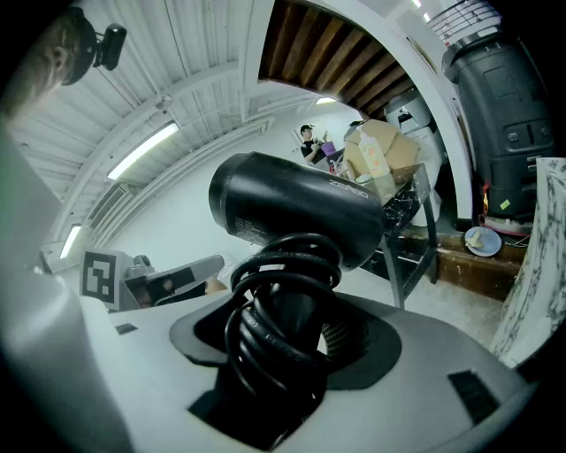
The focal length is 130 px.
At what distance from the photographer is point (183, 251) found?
100.34 inches

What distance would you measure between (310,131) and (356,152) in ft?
6.371

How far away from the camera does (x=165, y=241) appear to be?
2.430 meters

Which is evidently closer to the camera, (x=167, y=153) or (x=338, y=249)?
(x=338, y=249)

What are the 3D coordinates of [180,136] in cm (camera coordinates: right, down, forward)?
(-179.8, -157.4, 177.6)

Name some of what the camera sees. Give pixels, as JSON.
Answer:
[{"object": "thick black cord", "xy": [271, 310]}]

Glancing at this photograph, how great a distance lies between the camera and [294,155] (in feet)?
10.087

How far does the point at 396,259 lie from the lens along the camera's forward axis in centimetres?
39.9

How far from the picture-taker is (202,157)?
2.394 meters

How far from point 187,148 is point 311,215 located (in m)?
3.192

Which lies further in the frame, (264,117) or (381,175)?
(264,117)

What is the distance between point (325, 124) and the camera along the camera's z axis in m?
3.085

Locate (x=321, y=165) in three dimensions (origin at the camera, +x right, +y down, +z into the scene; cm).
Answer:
(44.0, -67.3, 138.8)

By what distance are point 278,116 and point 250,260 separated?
3823mm

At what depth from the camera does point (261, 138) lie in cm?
281.9

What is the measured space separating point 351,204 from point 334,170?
132.9cm

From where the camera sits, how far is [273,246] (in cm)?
8.8

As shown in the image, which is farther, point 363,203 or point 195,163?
point 195,163
